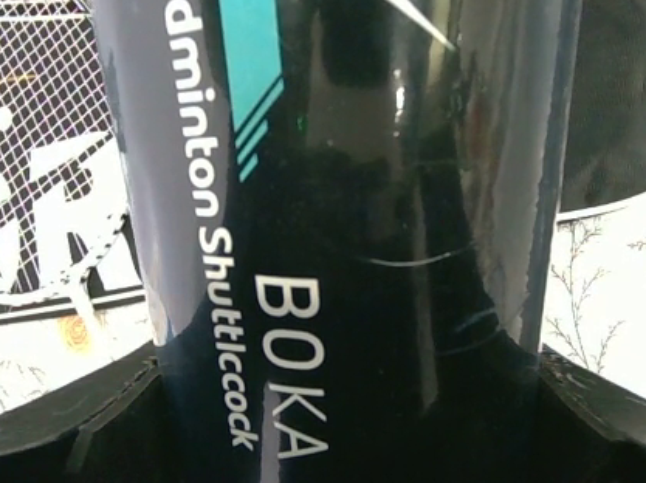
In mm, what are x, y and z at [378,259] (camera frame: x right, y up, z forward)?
(6, -2, 67)

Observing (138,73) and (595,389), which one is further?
(595,389)

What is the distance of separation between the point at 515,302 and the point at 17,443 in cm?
6.4

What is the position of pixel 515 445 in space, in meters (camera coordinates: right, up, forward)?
(0.023, -0.025, 0.071)

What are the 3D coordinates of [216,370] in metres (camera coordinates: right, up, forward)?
(-0.014, -0.017, 0.078)

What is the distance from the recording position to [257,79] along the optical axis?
0.06m

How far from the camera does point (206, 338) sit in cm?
7.7

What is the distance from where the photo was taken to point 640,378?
0.26 meters

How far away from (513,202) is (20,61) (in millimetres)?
427

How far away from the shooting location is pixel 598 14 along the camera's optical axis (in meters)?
0.26

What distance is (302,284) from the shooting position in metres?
0.07

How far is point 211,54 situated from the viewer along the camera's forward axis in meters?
0.06

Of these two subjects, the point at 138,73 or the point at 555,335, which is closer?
the point at 138,73

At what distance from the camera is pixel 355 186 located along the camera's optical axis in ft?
0.21

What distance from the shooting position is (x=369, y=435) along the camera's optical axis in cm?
7.5

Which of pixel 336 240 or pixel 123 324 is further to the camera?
pixel 123 324

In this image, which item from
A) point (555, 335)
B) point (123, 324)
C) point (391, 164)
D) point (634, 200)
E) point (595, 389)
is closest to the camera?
point (391, 164)

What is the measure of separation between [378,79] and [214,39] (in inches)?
0.68

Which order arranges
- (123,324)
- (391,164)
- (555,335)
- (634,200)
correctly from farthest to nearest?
(123,324)
(555,335)
(634,200)
(391,164)

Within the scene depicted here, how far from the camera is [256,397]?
0.08 metres

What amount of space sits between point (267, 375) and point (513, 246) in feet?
0.11

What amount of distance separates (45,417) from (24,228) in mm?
360
